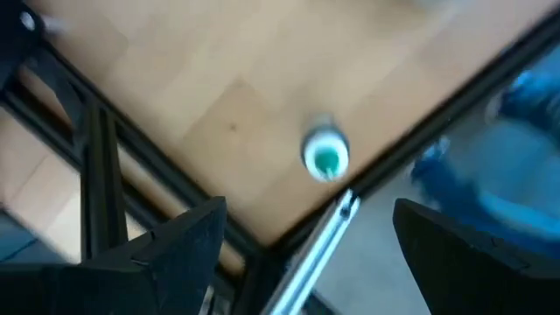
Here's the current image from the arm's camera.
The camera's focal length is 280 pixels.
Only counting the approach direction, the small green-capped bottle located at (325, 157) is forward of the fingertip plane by 7.1 cm.
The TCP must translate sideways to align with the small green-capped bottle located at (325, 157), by 1.7 cm to the right.
